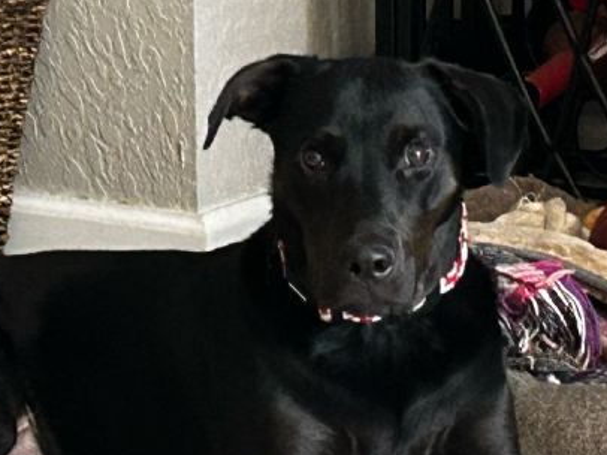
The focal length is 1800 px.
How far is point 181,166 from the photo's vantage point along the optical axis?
131 inches

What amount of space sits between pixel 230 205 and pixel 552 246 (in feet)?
2.36

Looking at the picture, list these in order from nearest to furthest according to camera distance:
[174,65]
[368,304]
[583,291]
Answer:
1. [368,304]
2. [583,291]
3. [174,65]

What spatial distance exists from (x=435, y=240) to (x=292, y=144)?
0.68 ft

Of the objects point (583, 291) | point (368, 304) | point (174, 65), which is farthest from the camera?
point (174, 65)

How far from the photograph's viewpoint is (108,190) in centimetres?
345

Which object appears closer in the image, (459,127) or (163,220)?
(459,127)

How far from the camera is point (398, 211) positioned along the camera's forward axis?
2070 mm

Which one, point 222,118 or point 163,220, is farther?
point 163,220

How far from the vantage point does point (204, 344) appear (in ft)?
7.44

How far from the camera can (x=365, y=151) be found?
6.91 feet

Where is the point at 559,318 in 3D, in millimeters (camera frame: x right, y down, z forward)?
(378, 133, 2659)

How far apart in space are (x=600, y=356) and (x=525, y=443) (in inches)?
15.6

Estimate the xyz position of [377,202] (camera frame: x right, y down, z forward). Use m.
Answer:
(0.08, -0.03, 2.06)

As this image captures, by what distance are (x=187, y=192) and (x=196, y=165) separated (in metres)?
0.06

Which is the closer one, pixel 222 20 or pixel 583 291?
pixel 583 291

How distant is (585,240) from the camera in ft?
10.3

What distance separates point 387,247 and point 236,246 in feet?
1.23

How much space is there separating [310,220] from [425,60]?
27 centimetres

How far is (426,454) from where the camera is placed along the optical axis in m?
2.17

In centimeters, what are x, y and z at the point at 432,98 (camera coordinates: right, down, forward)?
(16, -16, 217)

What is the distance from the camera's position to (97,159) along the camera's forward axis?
11.3 feet

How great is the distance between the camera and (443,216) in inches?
84.5
